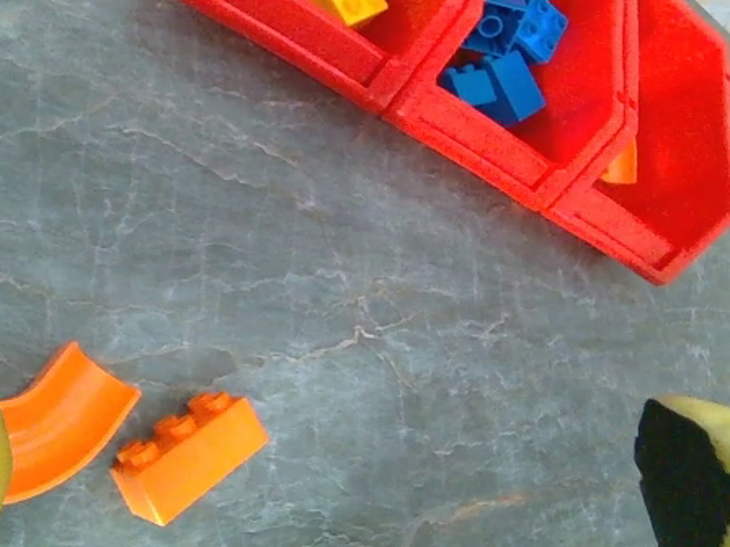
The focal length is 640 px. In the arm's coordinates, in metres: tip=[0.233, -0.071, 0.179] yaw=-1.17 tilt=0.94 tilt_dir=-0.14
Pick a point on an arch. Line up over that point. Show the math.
Arch: pixel (57, 422)
Going straight down, the gripper lands at: (58, 417)
Offset right in the image ≈ -0.001 m
Offset up in the image ≈ -0.002 m
Image right, in the arm's axes = (cos(yaw), sin(yaw)) = (cos(-1.17), sin(-1.17)) = (0.390, -0.921)
Image up, in the arm's axes = (-sin(yaw), cos(yaw)) = (0.921, 0.390)
Move = offset right * image right + offset up * image up = -0.001 * (0.390, -0.921) + (-0.002) * (0.921, 0.390) = (-0.002, 0.000) m
Target = tip + move = (0.233, -0.071) + (-0.002, 0.000) = (0.231, -0.071) m
Length of the move = sqrt((-0.002)^2 + 0.000^2) = 0.002 m
Lined up before the move (within 0.02 m)? 0.002 < 0.02, so yes
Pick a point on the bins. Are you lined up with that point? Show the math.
Bins: pixel (286, 30)
Going straight down, the gripper lands at: (58, 417)
Offset right in the image ≈ 0.077 m
Offset up in the image ≈ 0.166 m
Image right, in the arm's axes = (cos(yaw), sin(yaw)) = (cos(-1.17), sin(-1.17)) = (0.390, -0.921)
Image up, in the arm's axes = (-sin(yaw), cos(yaw)) = (0.921, 0.390)
Move = offset right * image right + offset up * image up = 0.077 * (0.390, -0.921) + 0.166 * (0.921, 0.390) = (0.183, -0.006) m
Target = tip + move = (0.233, -0.071) + (0.183, -0.006) = (0.416, -0.077) m
Length of the move = sqrt(0.183^2 + (-0.006)^2) = 0.183 m
Lined up (within 0.02 m)? 0.183 >= 0.02, so no
